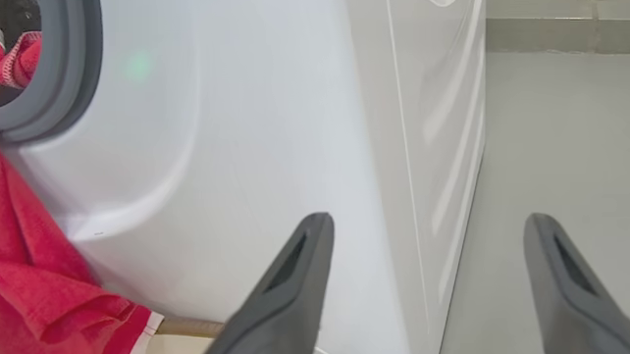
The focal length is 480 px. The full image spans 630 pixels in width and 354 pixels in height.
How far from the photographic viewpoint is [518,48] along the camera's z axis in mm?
1060

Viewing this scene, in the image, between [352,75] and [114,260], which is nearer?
[352,75]

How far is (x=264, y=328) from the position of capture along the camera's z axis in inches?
3.14

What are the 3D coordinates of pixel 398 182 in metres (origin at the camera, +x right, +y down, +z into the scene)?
(0.053, 0.004, 0.300)

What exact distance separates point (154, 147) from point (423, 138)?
181 millimetres

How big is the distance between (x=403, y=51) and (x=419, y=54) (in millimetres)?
42

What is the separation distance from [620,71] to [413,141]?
83.2cm

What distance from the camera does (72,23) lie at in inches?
11.70

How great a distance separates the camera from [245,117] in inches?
10.38

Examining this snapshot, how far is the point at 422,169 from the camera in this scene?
0.35 metres

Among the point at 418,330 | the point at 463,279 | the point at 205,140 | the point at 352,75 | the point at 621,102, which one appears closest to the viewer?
the point at 352,75

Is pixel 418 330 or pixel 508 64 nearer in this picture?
pixel 418 330

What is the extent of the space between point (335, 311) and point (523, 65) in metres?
0.85

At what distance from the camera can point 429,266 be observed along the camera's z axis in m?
0.40

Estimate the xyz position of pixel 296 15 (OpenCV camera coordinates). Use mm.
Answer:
(-6, -68, 213)

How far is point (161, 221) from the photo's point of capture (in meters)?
0.36

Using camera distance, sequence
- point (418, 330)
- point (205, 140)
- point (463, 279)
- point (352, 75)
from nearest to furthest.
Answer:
point (352, 75)
point (205, 140)
point (418, 330)
point (463, 279)

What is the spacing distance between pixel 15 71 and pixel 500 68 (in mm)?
894

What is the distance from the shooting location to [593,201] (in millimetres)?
643

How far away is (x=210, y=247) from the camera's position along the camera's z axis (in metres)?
0.36

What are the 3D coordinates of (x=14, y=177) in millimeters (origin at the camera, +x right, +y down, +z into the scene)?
(-223, 2, 416)

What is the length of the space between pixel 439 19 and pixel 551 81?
2.238ft

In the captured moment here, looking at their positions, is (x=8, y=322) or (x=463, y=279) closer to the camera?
(x=8, y=322)
